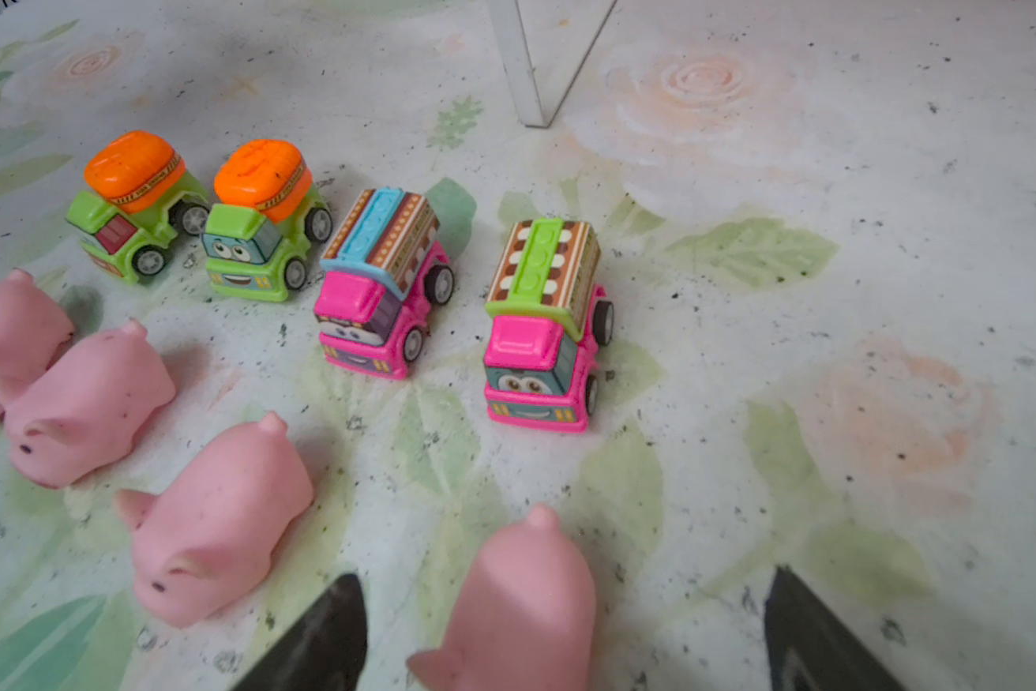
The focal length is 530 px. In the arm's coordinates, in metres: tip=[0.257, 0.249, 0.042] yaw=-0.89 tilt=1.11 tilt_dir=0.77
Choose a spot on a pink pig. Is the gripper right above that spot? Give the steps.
Pink pig: at (2, 336)
Going straight down, the gripper lands at: (571, 614)
Gap right in the image ≈ -0.196 m
Gap up in the image ≈ 0.084 m
Image right, in the arm's axes = (cos(yaw), sin(yaw)) = (cos(-0.89), sin(-0.89)) = (0.629, -0.777)
Image up, in the arm's axes = (-sin(yaw), cos(yaw)) = (0.777, 0.629)
Move = gap right × image right + gap up × image up = -0.196 × (0.629, -0.777) + 0.084 × (0.777, 0.629) = (-0.058, 0.205) m
Goal = tip + move = (0.257, 0.249) + (-0.058, 0.205) = (0.199, 0.454) m
Distance to move = √((-0.058)² + 0.205²) = 0.213 m
Lined up (within 0.02 m)? 0.213 ≥ 0.02, so no
